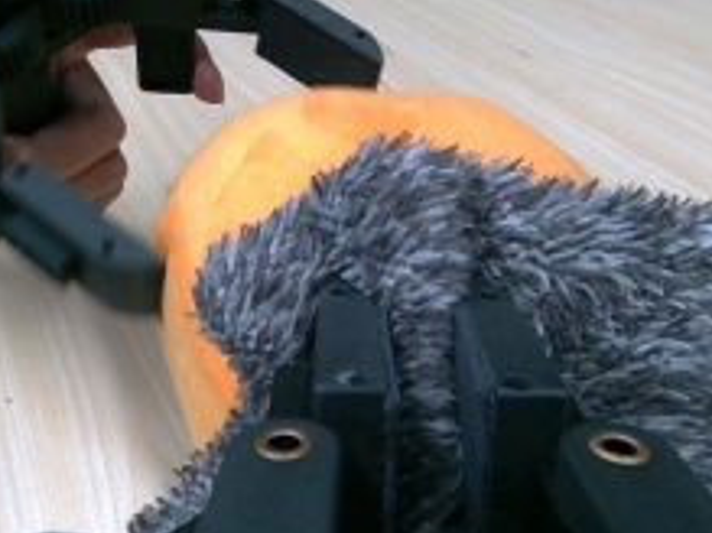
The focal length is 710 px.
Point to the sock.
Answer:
[625, 281]

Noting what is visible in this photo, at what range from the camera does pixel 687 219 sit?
10.4 centimetres

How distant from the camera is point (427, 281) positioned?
9.6 centimetres

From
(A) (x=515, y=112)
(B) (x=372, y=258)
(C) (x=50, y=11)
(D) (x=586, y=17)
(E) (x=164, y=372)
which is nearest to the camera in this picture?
(B) (x=372, y=258)

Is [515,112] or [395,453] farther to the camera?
[515,112]

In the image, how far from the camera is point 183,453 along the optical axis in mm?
230

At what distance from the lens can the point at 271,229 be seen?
0.356 feet

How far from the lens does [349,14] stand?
491 mm

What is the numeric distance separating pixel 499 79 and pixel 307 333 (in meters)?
0.328

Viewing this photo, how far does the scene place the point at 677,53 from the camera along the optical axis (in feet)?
1.278

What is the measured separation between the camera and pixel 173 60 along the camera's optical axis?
22.1 cm

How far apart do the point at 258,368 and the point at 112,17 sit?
0.151 metres

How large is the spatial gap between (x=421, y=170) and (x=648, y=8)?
1.309 ft

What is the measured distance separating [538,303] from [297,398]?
3.8 centimetres

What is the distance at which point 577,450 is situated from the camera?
0.067 meters

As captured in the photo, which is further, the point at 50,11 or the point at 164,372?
the point at 164,372

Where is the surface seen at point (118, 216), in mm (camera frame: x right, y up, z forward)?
(-115, 24, 339)

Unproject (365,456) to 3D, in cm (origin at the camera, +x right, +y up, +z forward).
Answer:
(0.1, -2.0, 7.3)
